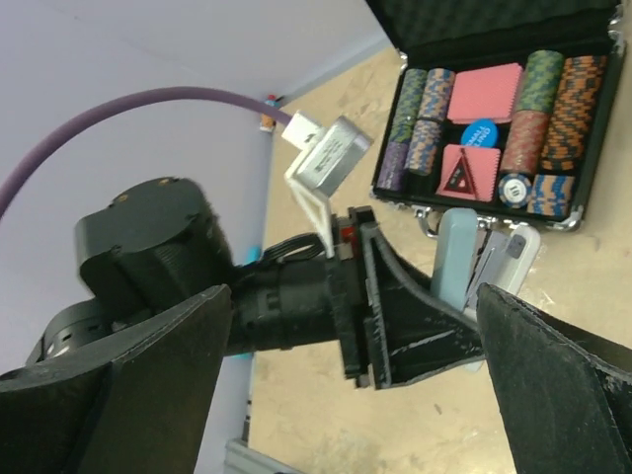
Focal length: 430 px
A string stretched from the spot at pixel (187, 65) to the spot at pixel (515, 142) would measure 70 centimeters.
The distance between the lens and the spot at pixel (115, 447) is 8 centimeters.
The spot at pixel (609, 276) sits 40 centimeters from the camera.
